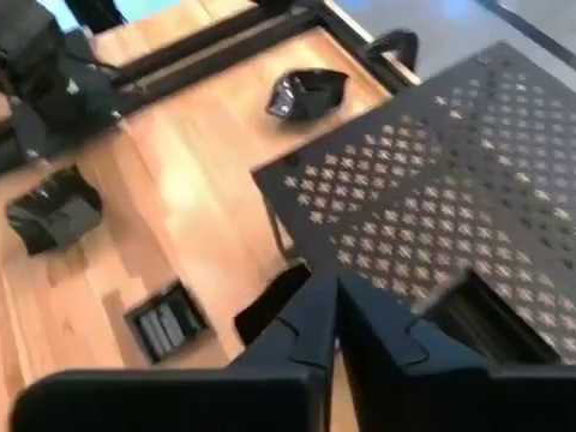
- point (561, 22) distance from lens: 1769 millimeters
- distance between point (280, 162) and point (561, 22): 2164 millimeters
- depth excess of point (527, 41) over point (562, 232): 1521 millimeters
